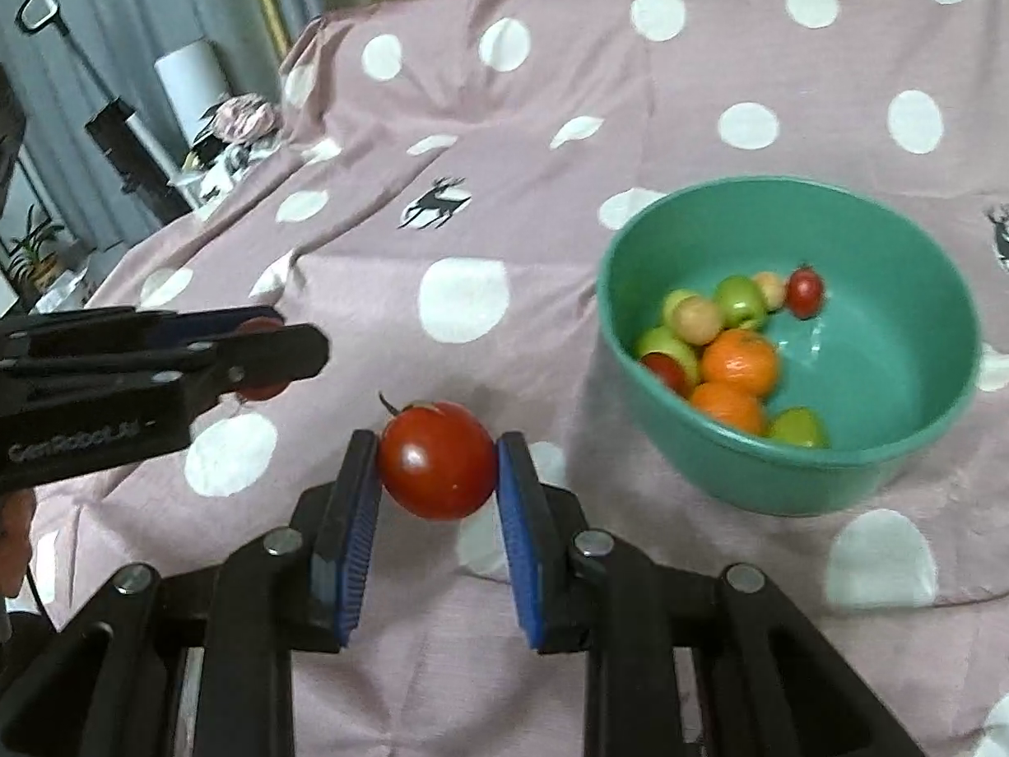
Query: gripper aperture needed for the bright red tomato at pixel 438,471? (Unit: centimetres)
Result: 2.7 cm
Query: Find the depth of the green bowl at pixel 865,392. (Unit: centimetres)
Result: 20.9 cm
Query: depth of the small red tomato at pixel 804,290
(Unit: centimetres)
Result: 25.5 cm
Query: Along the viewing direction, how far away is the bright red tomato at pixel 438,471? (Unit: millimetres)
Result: 106 mm
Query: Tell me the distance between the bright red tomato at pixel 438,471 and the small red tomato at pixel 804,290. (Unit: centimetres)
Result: 27.5 cm
